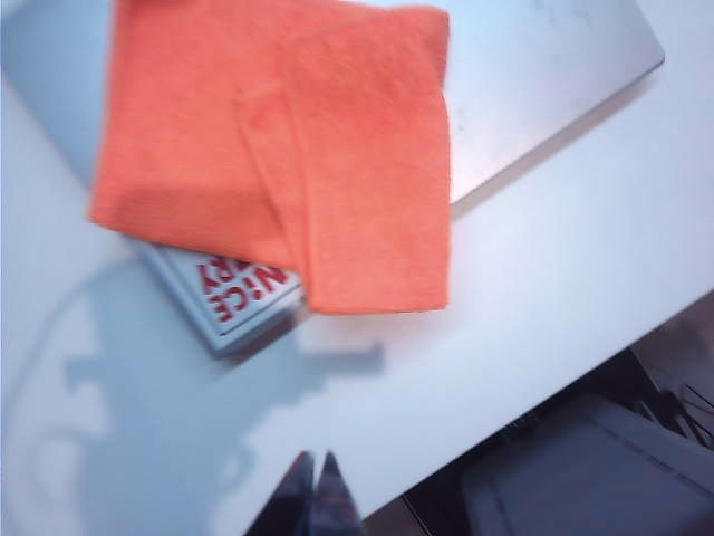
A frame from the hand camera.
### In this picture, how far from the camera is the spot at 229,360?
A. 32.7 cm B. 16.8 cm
A. 32.7 cm

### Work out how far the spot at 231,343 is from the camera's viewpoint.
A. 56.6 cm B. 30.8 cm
B. 30.8 cm

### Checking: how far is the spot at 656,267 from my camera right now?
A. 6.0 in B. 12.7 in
B. 12.7 in

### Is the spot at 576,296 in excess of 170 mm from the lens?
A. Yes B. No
A. Yes

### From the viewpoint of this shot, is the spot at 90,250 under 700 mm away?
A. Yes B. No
A. Yes

